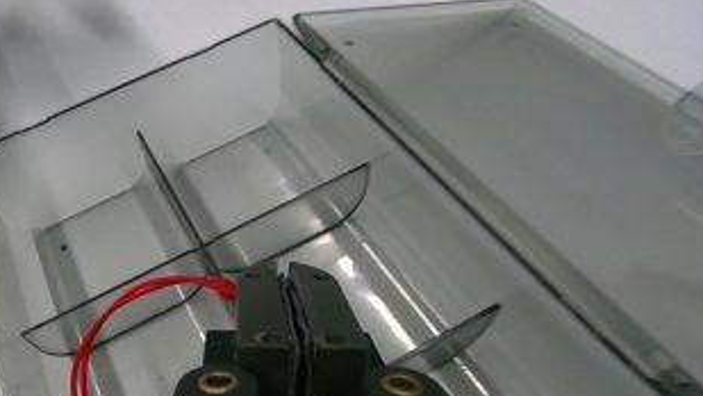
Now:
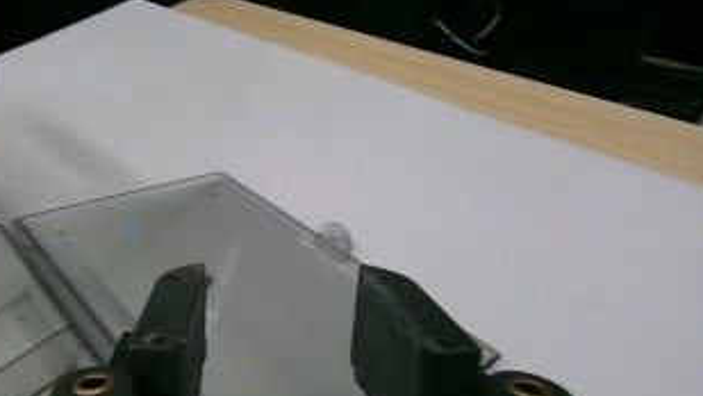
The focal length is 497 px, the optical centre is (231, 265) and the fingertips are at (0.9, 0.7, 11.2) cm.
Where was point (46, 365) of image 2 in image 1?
[315, 215]
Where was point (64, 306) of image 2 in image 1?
[387, 124]
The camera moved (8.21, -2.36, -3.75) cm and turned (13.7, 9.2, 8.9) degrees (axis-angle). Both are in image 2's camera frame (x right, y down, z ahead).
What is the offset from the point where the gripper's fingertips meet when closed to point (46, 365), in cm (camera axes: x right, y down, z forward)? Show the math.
In image 1: (315, 215)
Lens distortion: small
Corrected for the turn = (315, 215) rotated by (-13.7, -9.2, -8.9) degrees = (235, 328)
Disparity in x = 235 − 46 = 189 px
Pixels from centre = 235 − 231 = 4 px
Depth = (focal length × move right − pixels from centre × move ahead) / disparity = (497 × 8.21 − 4 × (-3.75)) / 189 = (4080.37 − (-15)) / 189 = 4095.37 / 189 = 21.7 cm
Right of the camera = (x − centre x) × depth / focal length = (46 − 231) × 21.7 / 497 = -8.1 cm
Down from the camera = (y − centre y) × depth / focal length = (365 − 265) × 21.7 / 497 = 4.4 cm
Offset = (right, down, depth) − fingertips = (-8.1, 4.4, 21.7) − (0.9, 0.7, 11.2) = (-9.0, 3.7, 10.5) cm
Between the fingers? no
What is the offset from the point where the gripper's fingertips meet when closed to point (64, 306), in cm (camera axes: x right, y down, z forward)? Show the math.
In image 1: (387, 124)
Lens distortion: small
Corrected for the turn = (387, 124) rotated by (-13.7, -9.2, -8.9) degrees = (285, 234)
Disparity in x = 285 − 64 = 221 px
Pixels from centre = 285 − 231 = 54 px
Depth = (focal length × move right − pixels from centre × move ahead) / disparity = (497 × 8.21 − 54 × (-3.75)) / 221 = (4080.37 − (-202.5)) / 221 = 4282.87 / 221 = 19.4 cm
Right of the camera = (x − centre x) × depth / focal length = (64 − 231) × 19.4 / 497 = -6.5 cm
Down from the camera = (y − centre y) × depth / focal length = (306 − 265) × 19.4 / 497 = 1.6 cm
Offset = (right, down, depth) − fingertips = (-6.5, 1.6, 19.4) − (0.9, 0.7, 11.2) = (-7.4, 0.9, 8.2) cm
Between the fingers? no
